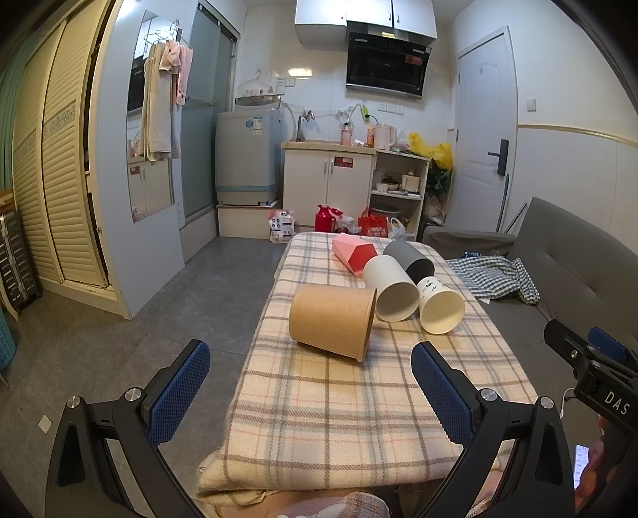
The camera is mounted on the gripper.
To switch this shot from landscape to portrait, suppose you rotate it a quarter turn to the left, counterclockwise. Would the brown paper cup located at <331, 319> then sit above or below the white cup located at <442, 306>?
below
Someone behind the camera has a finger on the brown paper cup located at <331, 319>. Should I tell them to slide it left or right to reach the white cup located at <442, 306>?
right
